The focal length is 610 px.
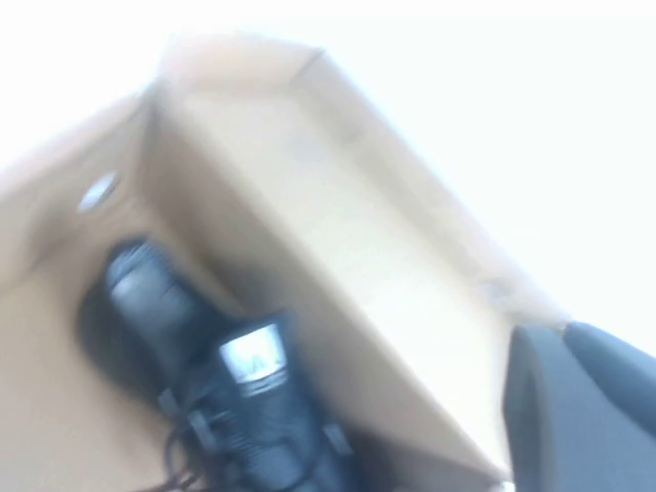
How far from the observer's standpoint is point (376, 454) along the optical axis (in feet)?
1.50

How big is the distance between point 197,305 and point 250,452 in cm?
10.2

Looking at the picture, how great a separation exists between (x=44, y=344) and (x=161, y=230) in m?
0.13

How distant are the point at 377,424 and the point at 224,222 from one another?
185mm

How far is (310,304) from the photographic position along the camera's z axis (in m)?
0.43

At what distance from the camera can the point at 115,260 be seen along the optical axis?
41.1 centimetres

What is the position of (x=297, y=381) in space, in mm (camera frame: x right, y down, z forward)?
(-15, 87, 417)

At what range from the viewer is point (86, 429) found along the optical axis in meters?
0.42

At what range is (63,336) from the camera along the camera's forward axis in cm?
44.4

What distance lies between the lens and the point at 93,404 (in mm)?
431

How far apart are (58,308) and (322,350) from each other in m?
0.19

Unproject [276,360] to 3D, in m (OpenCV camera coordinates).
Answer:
(-0.027, 0.068, 0.388)

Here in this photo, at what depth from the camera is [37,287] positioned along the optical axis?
45.4 centimetres

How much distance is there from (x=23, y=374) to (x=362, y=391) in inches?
9.18

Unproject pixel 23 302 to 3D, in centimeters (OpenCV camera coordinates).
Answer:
(-21.2, 3.6, 44.5)

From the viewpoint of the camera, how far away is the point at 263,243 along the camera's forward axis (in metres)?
0.44

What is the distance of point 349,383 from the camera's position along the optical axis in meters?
0.45

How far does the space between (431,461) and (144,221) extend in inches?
11.39
